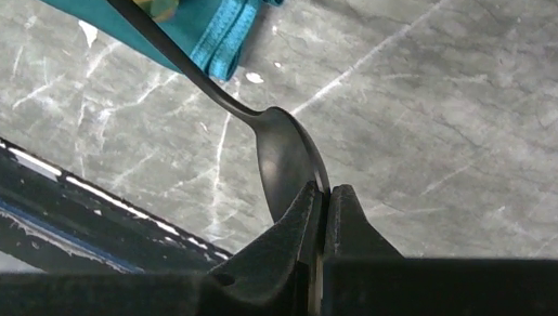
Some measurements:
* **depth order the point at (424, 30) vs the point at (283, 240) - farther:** point at (424, 30)
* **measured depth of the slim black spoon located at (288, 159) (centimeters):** 16
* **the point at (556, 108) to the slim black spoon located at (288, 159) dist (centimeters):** 12
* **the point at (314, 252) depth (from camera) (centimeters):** 9
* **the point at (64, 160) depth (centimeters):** 32
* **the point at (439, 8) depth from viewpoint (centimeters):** 18
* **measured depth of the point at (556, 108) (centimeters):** 19
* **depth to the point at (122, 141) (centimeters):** 29
